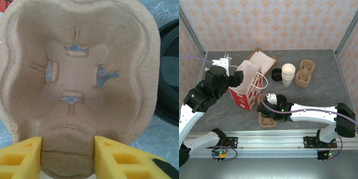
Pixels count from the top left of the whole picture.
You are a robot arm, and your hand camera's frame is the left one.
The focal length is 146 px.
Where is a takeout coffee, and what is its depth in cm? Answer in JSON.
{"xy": [173, 74], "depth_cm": 10.1}
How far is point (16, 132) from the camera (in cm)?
9.5
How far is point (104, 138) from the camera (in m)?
0.085
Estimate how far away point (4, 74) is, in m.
0.098
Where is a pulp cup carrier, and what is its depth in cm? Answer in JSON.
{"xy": [74, 74], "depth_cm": 13.8}
